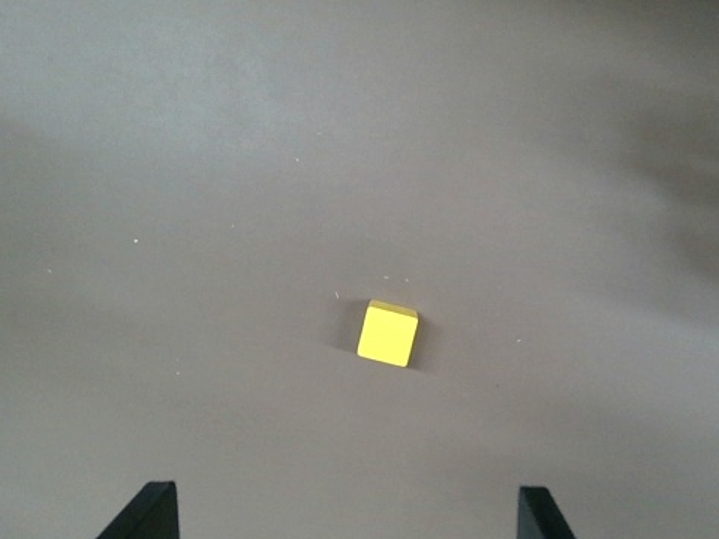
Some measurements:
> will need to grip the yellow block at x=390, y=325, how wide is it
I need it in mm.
50mm
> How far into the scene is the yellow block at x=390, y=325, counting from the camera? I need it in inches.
21.8in
